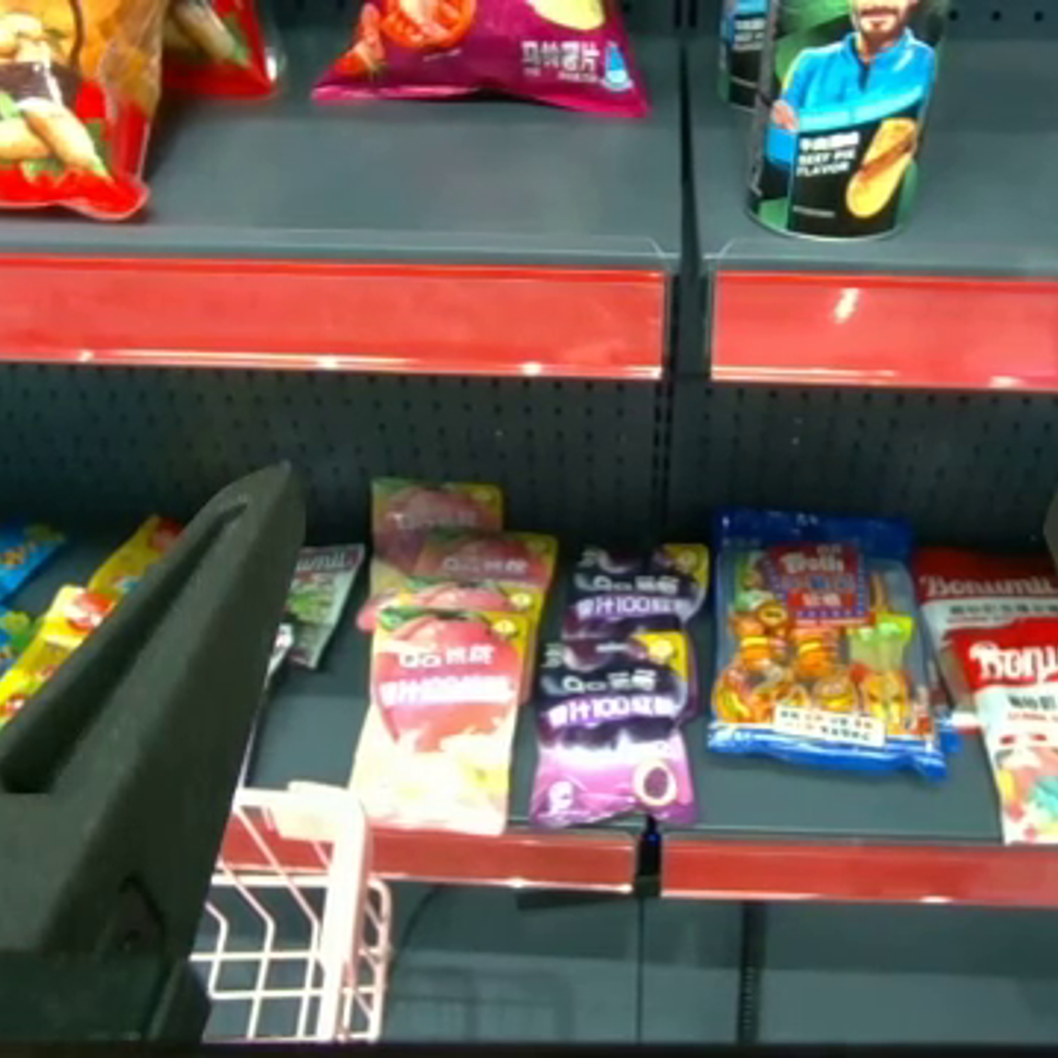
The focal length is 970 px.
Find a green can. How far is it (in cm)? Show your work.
Position in the image: (850, 60)
Endpoints: (756, 99), (924, 127)
Size in the image = sqrt((924 - 756)**2 + (127 - 99)**2) = 170 px
Actual size ~ 6.2 cm
Depth = focal length * actual size / size in the image = 970 * 6.2 / 170 = 35.4 cm
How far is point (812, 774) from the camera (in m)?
0.664
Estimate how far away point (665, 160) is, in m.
0.438
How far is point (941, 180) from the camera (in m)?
0.420
